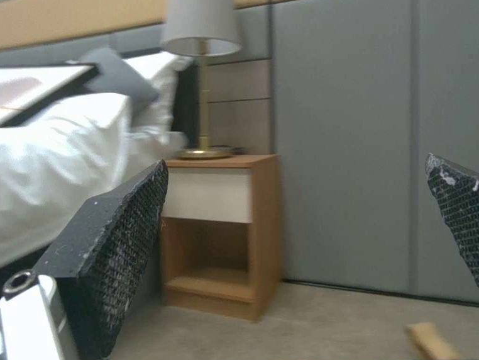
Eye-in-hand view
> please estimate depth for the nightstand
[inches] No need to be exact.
51
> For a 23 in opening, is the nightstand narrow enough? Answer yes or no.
Yes
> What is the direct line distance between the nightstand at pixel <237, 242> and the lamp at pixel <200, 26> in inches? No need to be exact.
26
